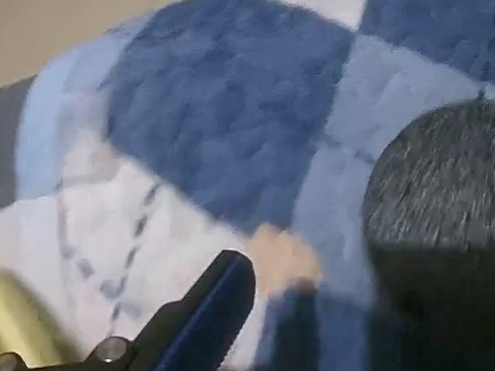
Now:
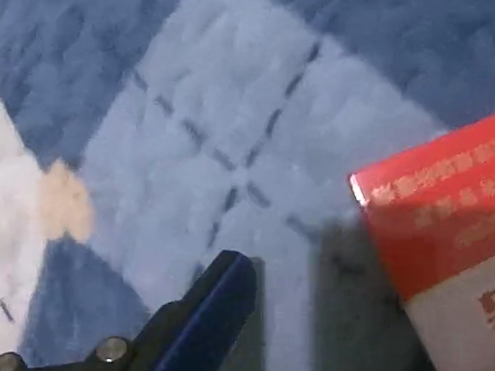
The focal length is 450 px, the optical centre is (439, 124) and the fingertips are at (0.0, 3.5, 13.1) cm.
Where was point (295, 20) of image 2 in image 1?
[457, 73]
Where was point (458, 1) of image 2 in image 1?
out of view
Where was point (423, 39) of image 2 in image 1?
out of view
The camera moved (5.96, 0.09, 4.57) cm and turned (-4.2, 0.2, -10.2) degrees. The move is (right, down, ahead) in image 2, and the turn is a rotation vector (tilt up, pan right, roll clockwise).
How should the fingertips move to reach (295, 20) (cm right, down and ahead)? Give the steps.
Match in image 1: (457, 73)
Lens distortion: small
Without the rotation = (457, 73) rotated by (4.2, -0.2, 10.2) degrees = (467, 43)
Shift in x = 467 - 295 = 172 px
Pixels from centre = 467 - 439 = 28 px
Depth = (focal length * move right - pixels from centre * move ahead) / shift = (450 * 5.96 - 28 * 4.57) / 172 = (2682 - 127.96) / 172 = 2554.04 / 172 = 14.8 cm
Right of the camera ≈ -5.0 cm
Down from the camera ≈ -3.7 cm
From the fingertips = (right, down, depth) - fingertips = (-5.0, -3.7, 14.8) - (0.0, 3.5, 13.1) = (-5.0, -7.2, 1.7) cm
Is that point where the fingertips would close? no
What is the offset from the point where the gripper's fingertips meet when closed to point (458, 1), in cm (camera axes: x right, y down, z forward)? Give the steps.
Match in image 1: out of view, so can't triangulate
Depth by eye ≈ 15.1 cm
Right of the camera ≈ 0.7 cm
Down from the camera ≈ -4.3 cm
From the fingertips = (right, down, depth) - fingertips = (0.7, -4.3, 15.1) - (0.0, 3.5, 13.1) = (0.7, -7.8, 2.0) cm
Is that point where the fingertips would close? no
